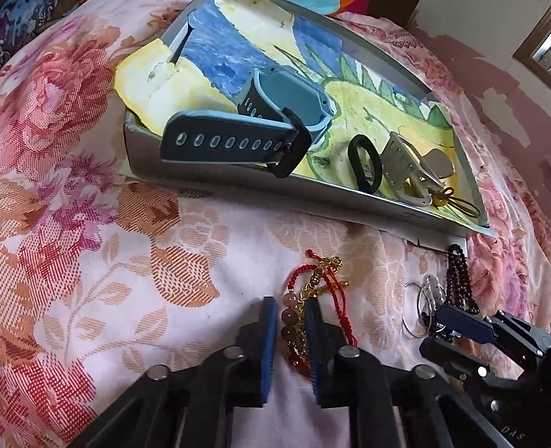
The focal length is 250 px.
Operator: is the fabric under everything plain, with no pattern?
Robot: No, it has a floral pattern.
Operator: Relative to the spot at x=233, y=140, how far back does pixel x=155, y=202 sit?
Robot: by 0.032 meters
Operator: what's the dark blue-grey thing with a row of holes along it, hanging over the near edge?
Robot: It looks like a watch strap.
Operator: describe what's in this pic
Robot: A black gripper reaches toward a red and gold beaded bracelet on floral fabric, next to a painted tray holding a strap and some small accessories.
